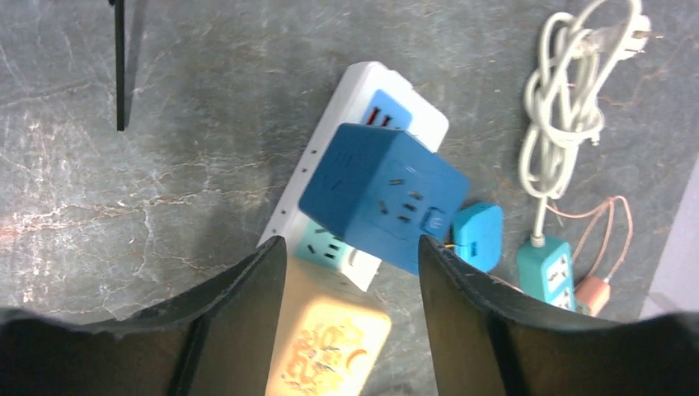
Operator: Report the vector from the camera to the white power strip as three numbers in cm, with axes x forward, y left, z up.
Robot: 21.3, -0.8, 7.2
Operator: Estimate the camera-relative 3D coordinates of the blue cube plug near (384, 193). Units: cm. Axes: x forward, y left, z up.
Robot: 16.5, -1.4, 0.3
